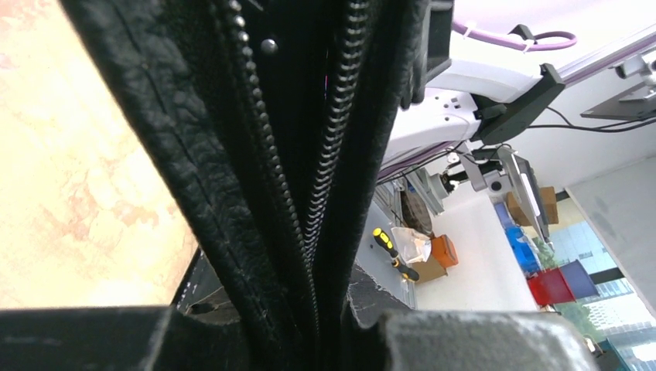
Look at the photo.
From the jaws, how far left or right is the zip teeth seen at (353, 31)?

1.1cm right

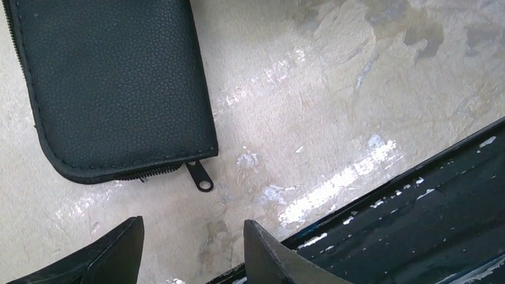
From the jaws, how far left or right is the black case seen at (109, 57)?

4.1cm left

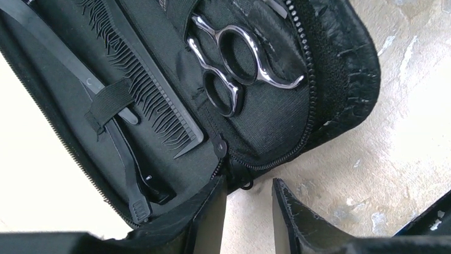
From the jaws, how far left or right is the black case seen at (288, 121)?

1.8cm right

